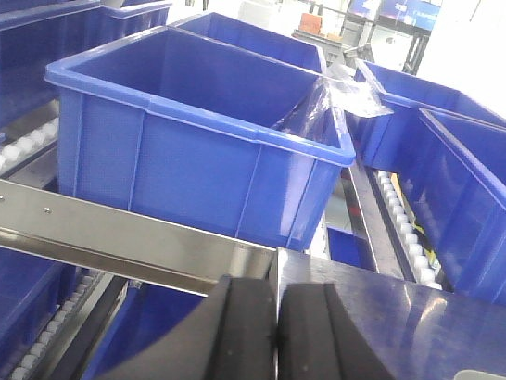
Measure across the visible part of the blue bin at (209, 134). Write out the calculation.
True size ≈ 32.7 cm
Endpoints: (61, 97), (341, 167)
Size in pixels = sqrt((341 - 61)^2 + (167 - 97)^2) = 289 px
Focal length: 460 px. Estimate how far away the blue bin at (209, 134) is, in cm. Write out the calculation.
Distance = focal length * true size / size in pixels = 460 * 32.7 / 289 = 52.0 cm
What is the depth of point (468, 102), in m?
1.071
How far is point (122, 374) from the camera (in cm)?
7.2
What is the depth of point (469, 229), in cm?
62.4
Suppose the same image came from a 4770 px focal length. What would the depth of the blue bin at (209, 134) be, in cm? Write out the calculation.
Distance = focal length * true size / size in pixels = 4770 * 32.7 / 289 = 539.7 cm
